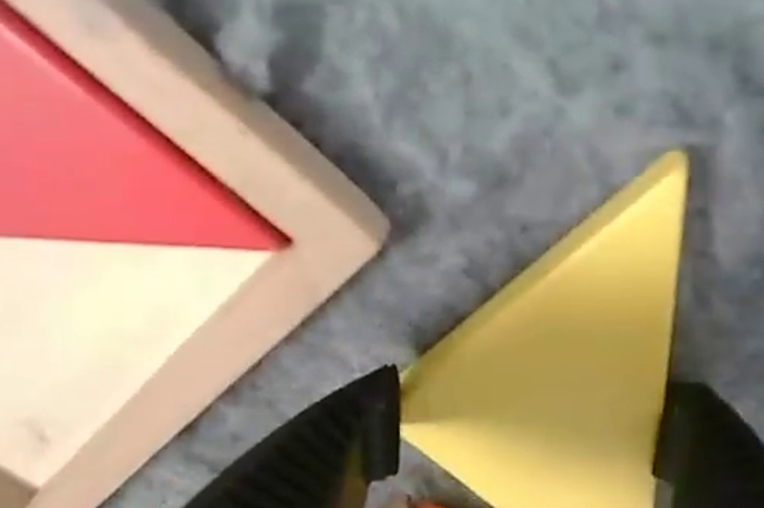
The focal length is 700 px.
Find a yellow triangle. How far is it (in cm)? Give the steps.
Position in the image: (533, 403)
Edges: (423, 357), (664, 382)
Span in the image = sqrt((664 - 423)^2 + (382 - 357)^2) = 242 px
Actual span: about 3.9 cm
Depth = focal length * actual span / span in the image = 700 * 3.9 / 242 = 11.3 cm
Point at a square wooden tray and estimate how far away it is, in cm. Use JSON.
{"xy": [20, 499], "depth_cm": 15.0}
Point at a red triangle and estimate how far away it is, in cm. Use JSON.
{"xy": [55, 160], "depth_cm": 9.6}
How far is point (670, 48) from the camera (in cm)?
9.0
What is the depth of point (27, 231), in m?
0.104
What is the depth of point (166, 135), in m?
0.096
